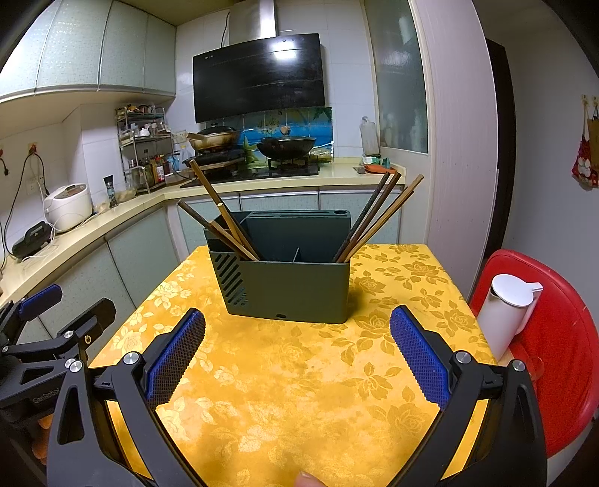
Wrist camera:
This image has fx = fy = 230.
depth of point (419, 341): 7.8 cm
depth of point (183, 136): 143.2 cm
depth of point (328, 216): 32.8 cm
